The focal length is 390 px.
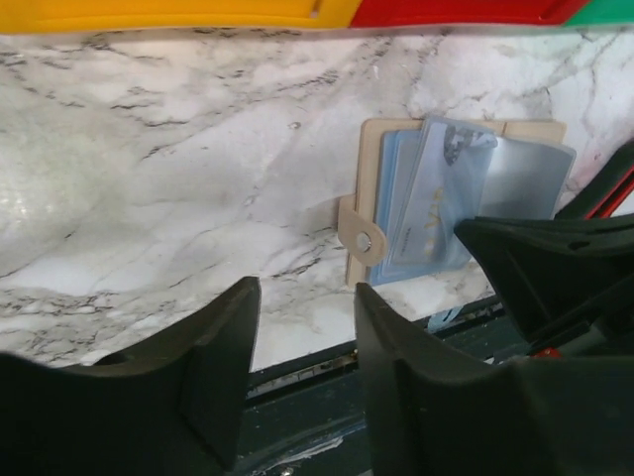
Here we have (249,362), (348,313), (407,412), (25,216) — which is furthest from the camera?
(348,313)

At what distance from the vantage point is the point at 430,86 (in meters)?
0.215

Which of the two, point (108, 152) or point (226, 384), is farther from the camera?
point (108, 152)

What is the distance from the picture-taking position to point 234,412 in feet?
0.355

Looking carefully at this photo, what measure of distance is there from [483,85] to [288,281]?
0.539 ft

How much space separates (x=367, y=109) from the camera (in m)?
0.205

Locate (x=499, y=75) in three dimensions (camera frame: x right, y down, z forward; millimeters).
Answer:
(108, -100, 231)

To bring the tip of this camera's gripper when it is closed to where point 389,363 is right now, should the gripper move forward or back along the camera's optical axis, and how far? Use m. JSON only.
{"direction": "back", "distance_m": 0.076}

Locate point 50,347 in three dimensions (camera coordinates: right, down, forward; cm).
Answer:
(-13.1, 5.1, 18.7)

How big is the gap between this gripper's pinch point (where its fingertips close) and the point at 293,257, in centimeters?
7.6

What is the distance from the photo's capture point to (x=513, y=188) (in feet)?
0.867

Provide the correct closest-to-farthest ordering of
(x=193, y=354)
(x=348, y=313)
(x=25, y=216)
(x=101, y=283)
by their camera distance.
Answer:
(x=193, y=354), (x=25, y=216), (x=101, y=283), (x=348, y=313)

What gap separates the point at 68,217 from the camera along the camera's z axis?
0.548ft

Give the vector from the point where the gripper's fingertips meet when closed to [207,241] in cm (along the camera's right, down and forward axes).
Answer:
(-5.1, -1.9, 4.9)

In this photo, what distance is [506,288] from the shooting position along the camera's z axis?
230 mm

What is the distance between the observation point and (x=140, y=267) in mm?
189

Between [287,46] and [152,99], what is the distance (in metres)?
0.065

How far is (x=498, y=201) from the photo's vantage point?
0.865ft

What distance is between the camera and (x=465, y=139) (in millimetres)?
228

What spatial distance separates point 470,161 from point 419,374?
20.4 centimetres

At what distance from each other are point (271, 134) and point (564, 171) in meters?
0.204

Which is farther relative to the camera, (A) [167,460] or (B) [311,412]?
(B) [311,412]

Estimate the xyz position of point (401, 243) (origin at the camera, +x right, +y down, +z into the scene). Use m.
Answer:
(0.050, 0.000, 0.238)

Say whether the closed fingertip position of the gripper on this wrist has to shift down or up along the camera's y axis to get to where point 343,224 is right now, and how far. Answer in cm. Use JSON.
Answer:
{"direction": "up", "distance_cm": 2.9}

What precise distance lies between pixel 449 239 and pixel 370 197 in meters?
0.066

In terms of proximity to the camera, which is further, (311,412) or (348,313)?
(311,412)

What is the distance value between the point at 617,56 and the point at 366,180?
0.207 m
